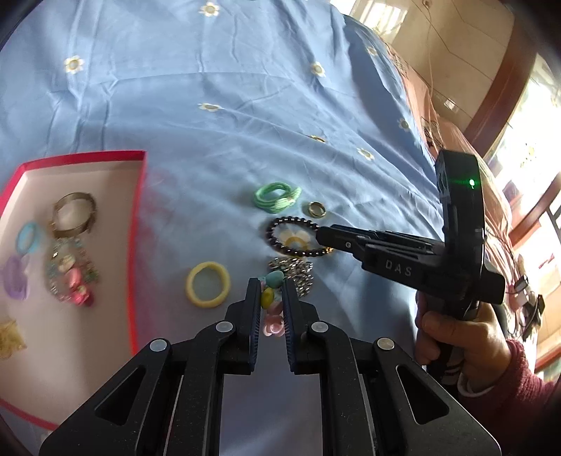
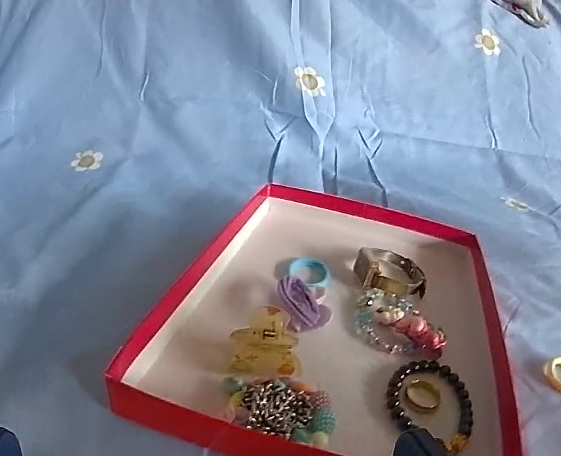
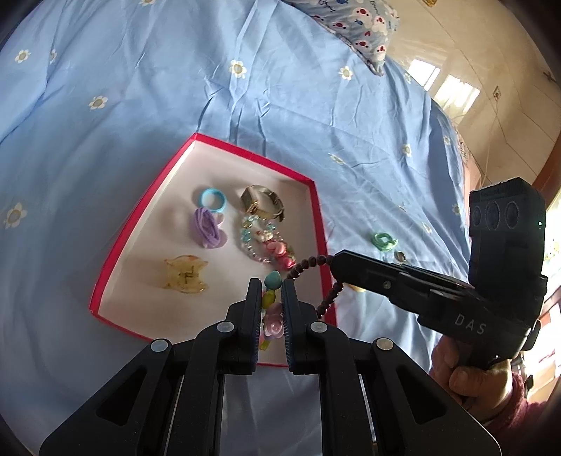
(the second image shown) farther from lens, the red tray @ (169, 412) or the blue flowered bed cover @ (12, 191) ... The blue flowered bed cover
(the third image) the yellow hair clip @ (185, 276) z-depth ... 16.9 centimeters
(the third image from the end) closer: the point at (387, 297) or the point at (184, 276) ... The point at (184, 276)
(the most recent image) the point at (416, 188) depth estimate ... 61.5 centimeters
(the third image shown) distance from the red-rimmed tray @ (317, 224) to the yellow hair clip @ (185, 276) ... 19.1 centimeters
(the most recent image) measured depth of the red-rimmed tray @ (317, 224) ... 29.4 centimeters
